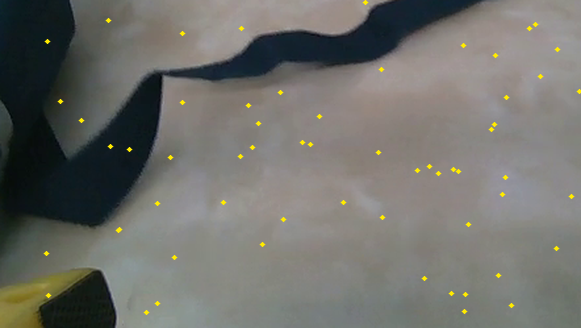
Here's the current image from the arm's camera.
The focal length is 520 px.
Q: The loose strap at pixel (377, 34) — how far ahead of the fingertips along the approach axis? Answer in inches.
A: Along where the gripper points, the separation between its tips and the loose strap at pixel (377, 34) is 6.1 in.
